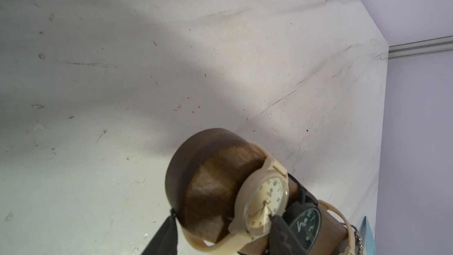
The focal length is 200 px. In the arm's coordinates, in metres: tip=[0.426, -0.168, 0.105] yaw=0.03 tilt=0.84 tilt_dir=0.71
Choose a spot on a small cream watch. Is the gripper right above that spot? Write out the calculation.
Small cream watch: at (262, 195)
Going straight down, the gripper lands at: (226, 227)
Error right in the image ~ 0.009 m
Error up in the image ~ 0.015 m
Image right, in the arm's axes = (cos(yaw), sin(yaw)) = (cos(0.03), sin(0.03)) = (1.000, 0.030)
Image up, in the arm's axes = (-sin(yaw), cos(yaw)) = (-0.030, 1.000)
Move = error right * image right + error up * image up = 0.009 * (1.000, 0.030) + 0.015 * (-0.030, 1.000) = (0.009, 0.015) m
Target = tip + move = (0.426, -0.168) + (0.009, 0.015) = (0.435, -0.153) m
Length of the move = sqrt(0.009**2 + 0.015**2) = 0.017 m
Lined up (within 0.02 m)? 0.017 < 0.02, so yes
